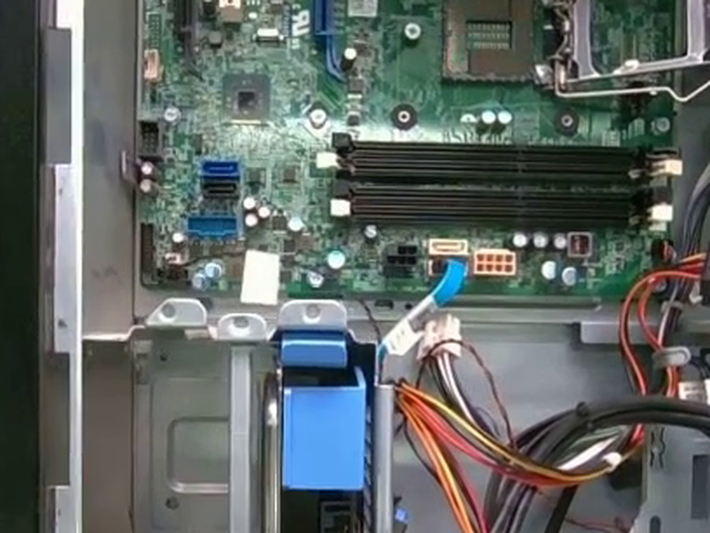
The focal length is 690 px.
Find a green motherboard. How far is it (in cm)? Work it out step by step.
Position in the image: (352, 122)
Opposite edges: (140, 108), (672, 111)
Apparent size = sqrt((672 - 140)^2 + (111 - 108)^2) = 532 px
Actual size: about 24.2 cm
Distance from the camera = focal length * actual size / apparent size = 690 * 24.2 / 532 = 31.4 cm
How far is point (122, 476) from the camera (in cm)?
30.4
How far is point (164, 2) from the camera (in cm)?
30.8
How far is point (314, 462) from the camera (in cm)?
17.4
